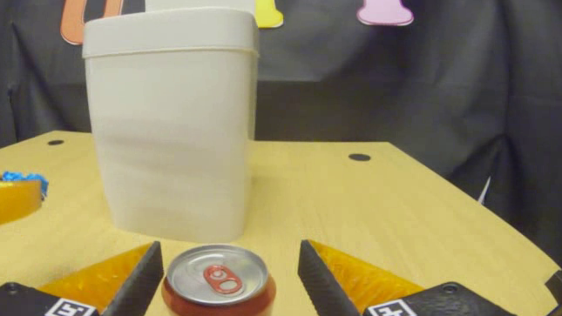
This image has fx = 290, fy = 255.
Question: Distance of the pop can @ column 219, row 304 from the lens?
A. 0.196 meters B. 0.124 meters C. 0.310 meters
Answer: B

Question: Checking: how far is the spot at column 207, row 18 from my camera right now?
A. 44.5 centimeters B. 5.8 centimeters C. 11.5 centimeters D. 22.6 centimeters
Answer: D

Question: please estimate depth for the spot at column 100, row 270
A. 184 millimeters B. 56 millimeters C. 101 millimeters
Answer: C

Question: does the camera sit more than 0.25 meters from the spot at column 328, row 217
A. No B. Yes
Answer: B

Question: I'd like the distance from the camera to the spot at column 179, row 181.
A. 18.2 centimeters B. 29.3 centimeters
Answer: B

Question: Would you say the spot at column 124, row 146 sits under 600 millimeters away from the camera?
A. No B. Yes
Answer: B

